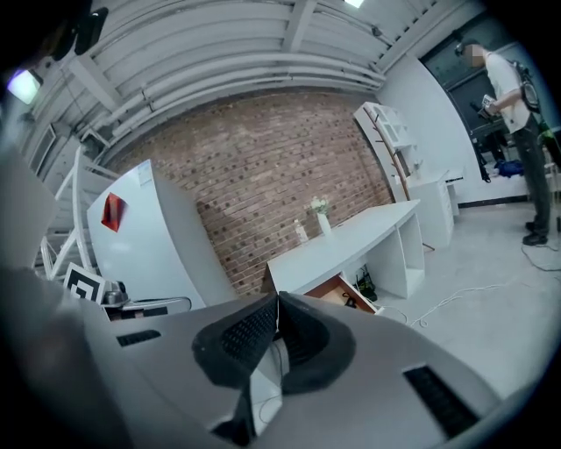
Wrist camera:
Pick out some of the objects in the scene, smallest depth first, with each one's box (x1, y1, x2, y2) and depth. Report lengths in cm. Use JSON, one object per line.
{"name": "white desk", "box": [268, 200, 424, 297], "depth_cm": 80.6}
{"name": "white flower vase", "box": [316, 213, 331, 236], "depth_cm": 103.6}

